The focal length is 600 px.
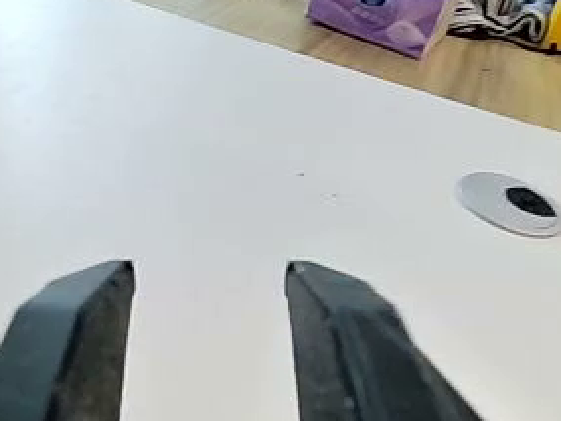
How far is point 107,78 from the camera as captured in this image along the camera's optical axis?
36.1 centimetres

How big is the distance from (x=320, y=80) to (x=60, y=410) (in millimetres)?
384

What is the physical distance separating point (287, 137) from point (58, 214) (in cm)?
14.8

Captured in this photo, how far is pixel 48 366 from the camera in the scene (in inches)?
2.51

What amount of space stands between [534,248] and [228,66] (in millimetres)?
219

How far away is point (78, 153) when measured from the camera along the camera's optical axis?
11.43 inches

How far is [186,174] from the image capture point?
0.976 ft

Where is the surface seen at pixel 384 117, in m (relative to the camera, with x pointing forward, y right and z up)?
(0.399, 0.065, 0.059)

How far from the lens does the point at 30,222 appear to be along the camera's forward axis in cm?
24.2

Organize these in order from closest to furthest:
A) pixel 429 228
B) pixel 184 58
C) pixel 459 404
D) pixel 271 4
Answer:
1. pixel 459 404
2. pixel 429 228
3. pixel 184 58
4. pixel 271 4

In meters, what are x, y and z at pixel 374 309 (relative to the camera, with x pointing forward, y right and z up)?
(0.079, 0.012, -0.013)

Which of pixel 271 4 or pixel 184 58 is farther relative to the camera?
pixel 271 4

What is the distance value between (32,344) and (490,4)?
648mm

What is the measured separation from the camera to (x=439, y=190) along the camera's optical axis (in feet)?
1.116

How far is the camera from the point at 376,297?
0.268ft

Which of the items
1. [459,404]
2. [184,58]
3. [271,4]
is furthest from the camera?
[271,4]

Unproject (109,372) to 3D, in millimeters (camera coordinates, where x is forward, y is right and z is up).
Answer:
(81, -24, -23)

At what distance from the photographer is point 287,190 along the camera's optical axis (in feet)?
1.006

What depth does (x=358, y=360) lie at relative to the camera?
2.78 inches

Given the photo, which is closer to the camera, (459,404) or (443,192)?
(459,404)

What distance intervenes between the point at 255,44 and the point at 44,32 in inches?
6.03

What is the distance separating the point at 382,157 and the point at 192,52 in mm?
156
